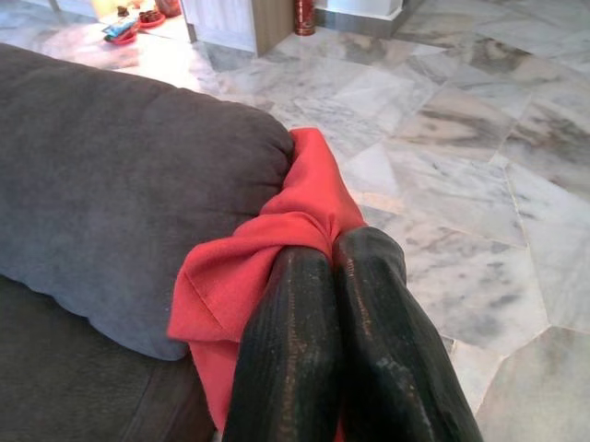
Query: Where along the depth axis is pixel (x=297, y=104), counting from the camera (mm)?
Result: 1449
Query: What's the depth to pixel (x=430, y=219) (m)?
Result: 1.040
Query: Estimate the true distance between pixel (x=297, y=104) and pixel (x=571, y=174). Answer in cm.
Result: 95.1
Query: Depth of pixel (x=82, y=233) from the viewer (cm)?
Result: 33.4
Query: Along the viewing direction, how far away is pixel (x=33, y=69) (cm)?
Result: 46.2
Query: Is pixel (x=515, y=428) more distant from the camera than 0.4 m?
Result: yes
